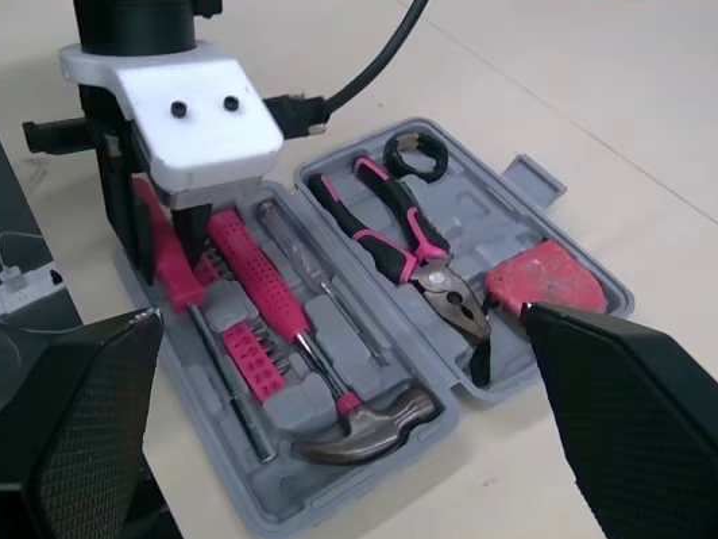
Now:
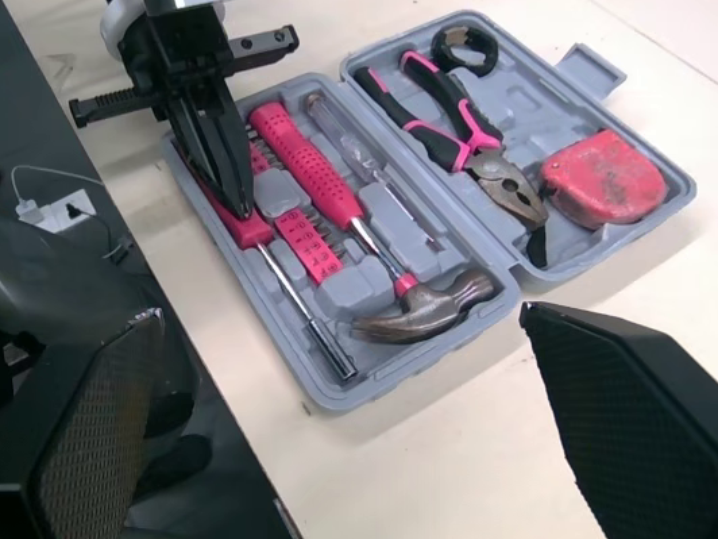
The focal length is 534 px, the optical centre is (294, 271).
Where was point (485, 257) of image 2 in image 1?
[426, 375]
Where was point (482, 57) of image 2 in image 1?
[432, 163]
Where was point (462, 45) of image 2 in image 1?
[414, 150]
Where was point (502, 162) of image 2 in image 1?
[447, 274]
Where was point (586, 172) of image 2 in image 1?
[528, 284]
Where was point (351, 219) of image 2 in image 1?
[297, 333]
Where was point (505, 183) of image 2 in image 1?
[449, 295]
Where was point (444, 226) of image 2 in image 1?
[388, 341]
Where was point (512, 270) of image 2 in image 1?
[453, 389]
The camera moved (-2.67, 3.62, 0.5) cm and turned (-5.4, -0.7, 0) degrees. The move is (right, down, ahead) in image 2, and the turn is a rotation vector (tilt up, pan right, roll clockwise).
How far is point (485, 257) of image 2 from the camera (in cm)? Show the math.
Same point in image 1: (426, 375)
Lens distortion: small
Corrected for the turn = (426, 375) rotated by (5.4, 0.7, 0) degrees = (431, 324)
Parallax in y = 324 - 257 = 67 px
Pixels from centre = 324 - 271 = 53 px
Depth = (focal length * move down - pixels from centre * move ahead) / parallax = (534 * 3.62 - 53 * 0.5) / 67 = (1933.08 - 26.5) / 67 = 1906.58 / 67 = 28.5 cm
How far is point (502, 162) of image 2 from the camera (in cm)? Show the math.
Same point in image 1: (447, 274)
Lens distortion: small
Corrected for the turn = (447, 274) rotated by (5.4, 0.7, 0) degrees = (455, 223)
Parallax in y = 223 - 162 = 61 px
Pixels from centre = 223 - 271 = -48 px
Depth = (focal length * move down - pixels from centre * move ahead) / parallax = (534 * 3.62 - (-48) * 0.5) / 61 = (1933.08 - (-24)) / 61 = 1957.08 / 61 = 32.1 cm
